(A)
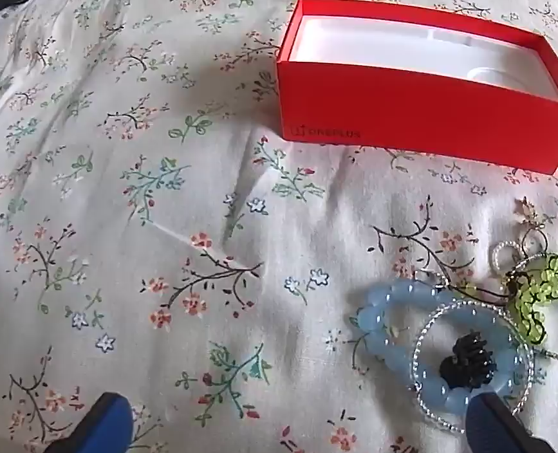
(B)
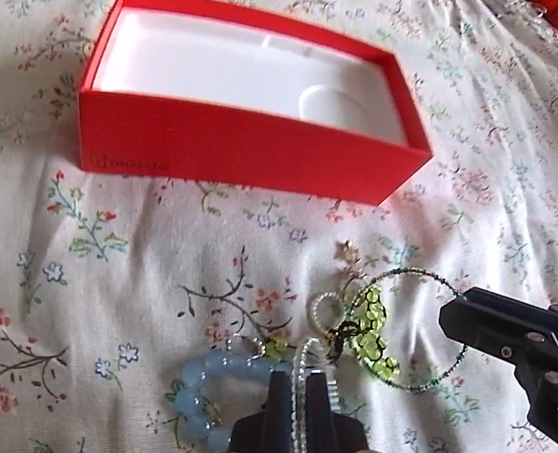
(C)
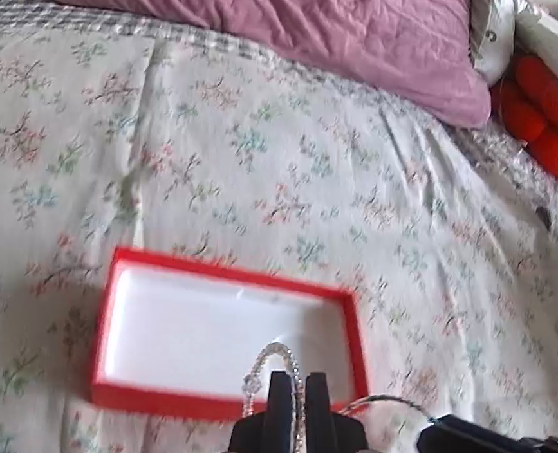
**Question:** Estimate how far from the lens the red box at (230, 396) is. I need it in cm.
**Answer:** 22.8

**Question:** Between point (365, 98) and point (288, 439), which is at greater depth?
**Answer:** point (365, 98)

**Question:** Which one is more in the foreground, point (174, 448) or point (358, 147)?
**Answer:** point (174, 448)

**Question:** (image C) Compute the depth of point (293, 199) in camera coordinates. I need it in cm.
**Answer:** 39.4

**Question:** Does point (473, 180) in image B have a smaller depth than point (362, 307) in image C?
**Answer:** Yes

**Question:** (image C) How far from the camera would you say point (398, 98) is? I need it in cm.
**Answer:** 66.2

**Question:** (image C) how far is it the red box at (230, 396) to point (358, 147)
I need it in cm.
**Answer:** 33.8

